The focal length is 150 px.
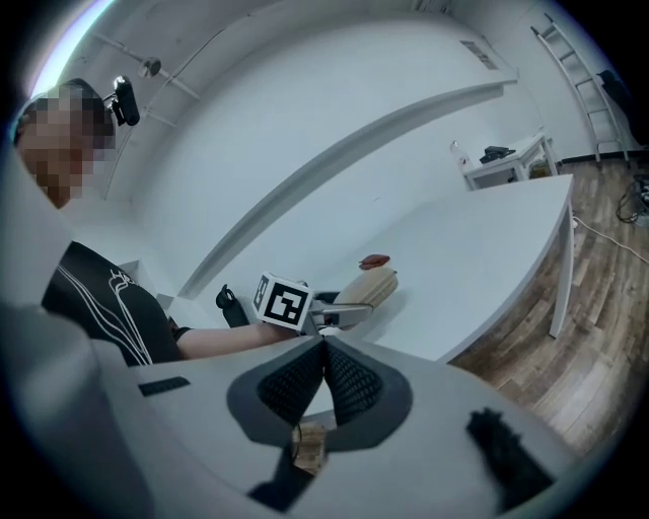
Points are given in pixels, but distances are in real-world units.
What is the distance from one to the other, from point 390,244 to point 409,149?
859 mm

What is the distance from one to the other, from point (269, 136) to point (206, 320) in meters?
1.961

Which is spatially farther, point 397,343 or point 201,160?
point 201,160

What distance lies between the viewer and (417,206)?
1.042m

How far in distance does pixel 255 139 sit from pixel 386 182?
1.045 m

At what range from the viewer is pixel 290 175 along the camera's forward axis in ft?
3.186

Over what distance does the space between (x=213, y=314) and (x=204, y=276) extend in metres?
0.449

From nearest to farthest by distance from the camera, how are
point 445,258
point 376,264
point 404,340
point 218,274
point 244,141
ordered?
point 404,340 < point 445,258 < point 376,264 < point 244,141 < point 218,274

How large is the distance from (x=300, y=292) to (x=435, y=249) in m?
0.440

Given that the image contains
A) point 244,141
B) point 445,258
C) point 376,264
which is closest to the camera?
point 445,258

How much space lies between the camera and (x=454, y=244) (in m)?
0.365

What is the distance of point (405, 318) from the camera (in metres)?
0.285

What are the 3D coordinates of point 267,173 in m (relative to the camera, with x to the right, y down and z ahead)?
(-0.414, -0.601, 0.976)

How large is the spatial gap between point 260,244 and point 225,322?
0.992 m

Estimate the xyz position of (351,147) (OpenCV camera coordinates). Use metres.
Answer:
(0.192, -0.814, 0.976)

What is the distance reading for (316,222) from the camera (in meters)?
1.122

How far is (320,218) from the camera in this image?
1115mm

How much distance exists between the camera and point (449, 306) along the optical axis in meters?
0.228

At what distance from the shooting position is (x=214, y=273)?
4.221 ft

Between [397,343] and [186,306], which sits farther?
[186,306]

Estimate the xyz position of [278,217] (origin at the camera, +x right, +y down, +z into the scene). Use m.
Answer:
(-0.362, -0.313, 1.133)

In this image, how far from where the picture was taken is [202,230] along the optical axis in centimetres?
111.1

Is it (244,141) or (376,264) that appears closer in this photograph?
(376,264)
